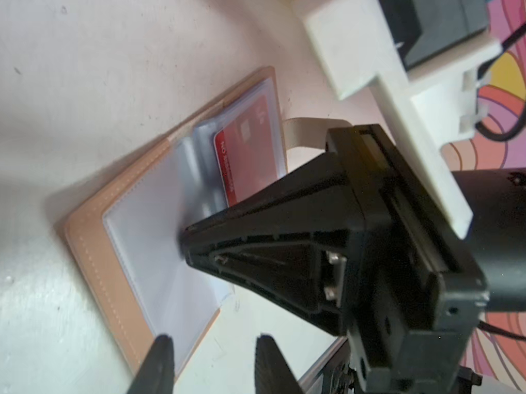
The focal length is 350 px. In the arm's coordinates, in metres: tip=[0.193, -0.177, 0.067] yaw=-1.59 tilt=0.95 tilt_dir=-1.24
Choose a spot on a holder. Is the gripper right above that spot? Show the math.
Holder: at (101, 264)
Spot straight below the gripper: (78, 286)
Error right in the picture: about 0.007 m
Error up in the picture: about 0.007 m
Picture right, in the arm's axes = (cos(yaw), sin(yaw)) = (cos(-1.59), sin(-1.59)) = (-0.019, -1.000)
Picture up, in the arm's axes = (-sin(yaw), cos(yaw)) = (1.000, -0.019)
Move = error right * picture right + error up * picture up = 0.007 * (-0.019, -1.000) + 0.007 * (1.000, -0.019) = (0.007, -0.007) m
Goal = tip + move = (0.193, -0.177) + (0.007, -0.007) = (0.200, -0.184) m
Length of the move = sqrt(0.007^2 + (-0.007)^2) = 0.010 m
Lined up (within 0.02 m)? 0.010 < 0.02, so yes
